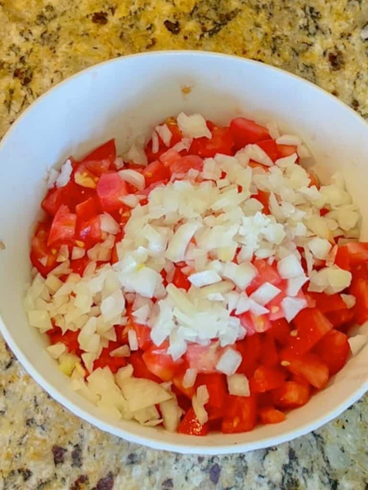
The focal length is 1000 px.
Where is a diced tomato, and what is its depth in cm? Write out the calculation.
Position in the image: (306, 332)
Edges: (286, 360), (321, 313)
Apparent size = sqrt((321 - 286)^2 + (360 - 313)^2) = 59 px
True size: about 2.0 cm
Depth = focal length * true size / apparent size = 1000 * 2.0 / 59 = 33.9 cm
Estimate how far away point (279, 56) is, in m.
0.41
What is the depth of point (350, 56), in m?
0.42
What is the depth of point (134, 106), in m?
0.39
